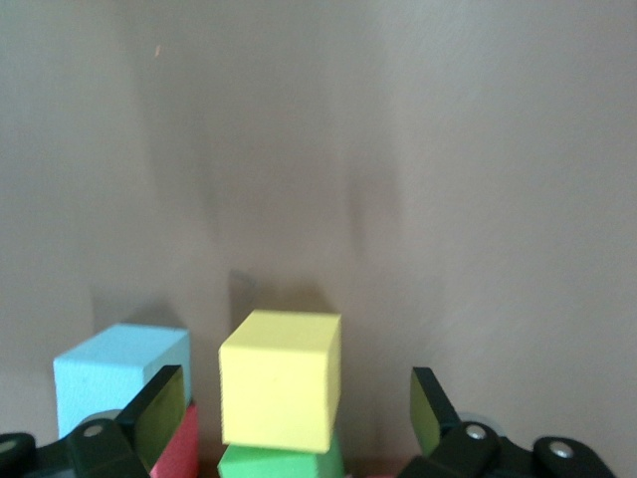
**Question:** depth from camera for the point at [219, 132]
Answer in centimetres. Roughly is fine.
**Answer:** 26 cm

**Question:** depth from camera for the point at [545, 322]
Answer in centimetres. Roughly is fine.
**Answer:** 24 cm

**Question:** depth from camera for the point at [495, 129]
Answer in centimetres. Roughly is fine.
**Answer:** 23 cm

